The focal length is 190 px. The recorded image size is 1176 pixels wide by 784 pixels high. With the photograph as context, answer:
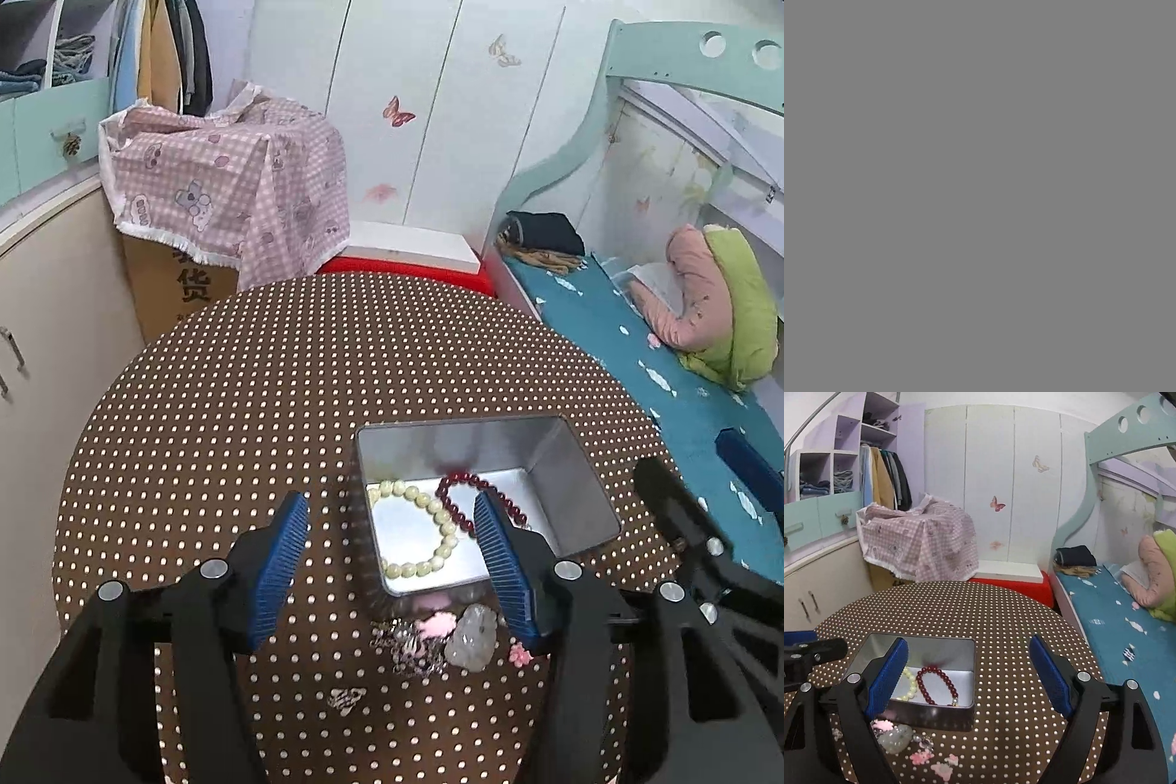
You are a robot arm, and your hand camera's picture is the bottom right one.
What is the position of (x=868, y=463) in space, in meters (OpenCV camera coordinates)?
(-0.714, -0.833, 0.858)

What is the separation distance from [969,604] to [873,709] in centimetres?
36.1

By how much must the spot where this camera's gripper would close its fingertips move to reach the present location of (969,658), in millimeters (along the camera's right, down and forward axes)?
(-4, 53, 106)

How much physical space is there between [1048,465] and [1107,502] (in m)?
0.613

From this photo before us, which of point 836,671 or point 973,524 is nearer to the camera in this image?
point 836,671

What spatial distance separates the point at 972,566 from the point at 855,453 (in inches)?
48.02

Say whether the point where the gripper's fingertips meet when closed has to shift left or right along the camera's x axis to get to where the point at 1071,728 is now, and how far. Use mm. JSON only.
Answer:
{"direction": "right", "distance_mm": 40}

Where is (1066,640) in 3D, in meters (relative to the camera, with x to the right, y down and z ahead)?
(0.163, 0.096, 0.311)

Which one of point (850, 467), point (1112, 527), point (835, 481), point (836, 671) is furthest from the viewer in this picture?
point (1112, 527)

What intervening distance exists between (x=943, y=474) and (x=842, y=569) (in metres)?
1.125

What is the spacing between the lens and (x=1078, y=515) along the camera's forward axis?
1.346 meters

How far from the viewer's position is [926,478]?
1376 mm

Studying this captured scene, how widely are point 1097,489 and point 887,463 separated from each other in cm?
170.4

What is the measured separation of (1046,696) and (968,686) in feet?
0.356

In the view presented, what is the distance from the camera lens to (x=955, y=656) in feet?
0.768

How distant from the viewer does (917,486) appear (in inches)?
53.63

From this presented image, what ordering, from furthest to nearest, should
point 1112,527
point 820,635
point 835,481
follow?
point 1112,527 > point 835,481 > point 820,635

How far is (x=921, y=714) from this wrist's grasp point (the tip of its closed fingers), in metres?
0.098

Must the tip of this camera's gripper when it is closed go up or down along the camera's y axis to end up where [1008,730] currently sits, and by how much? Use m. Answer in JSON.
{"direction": "down", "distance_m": 0.125}

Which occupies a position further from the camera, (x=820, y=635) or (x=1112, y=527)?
(x=1112, y=527)

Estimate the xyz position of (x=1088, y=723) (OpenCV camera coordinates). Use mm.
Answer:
(39, 47, 44)

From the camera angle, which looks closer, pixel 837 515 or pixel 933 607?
pixel 933 607

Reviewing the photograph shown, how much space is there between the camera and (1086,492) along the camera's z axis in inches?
48.68

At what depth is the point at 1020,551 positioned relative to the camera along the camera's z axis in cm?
160.7

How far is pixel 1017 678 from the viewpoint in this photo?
24.0cm

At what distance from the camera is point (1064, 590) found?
1.171 metres

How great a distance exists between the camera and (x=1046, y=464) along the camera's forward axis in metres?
1.218
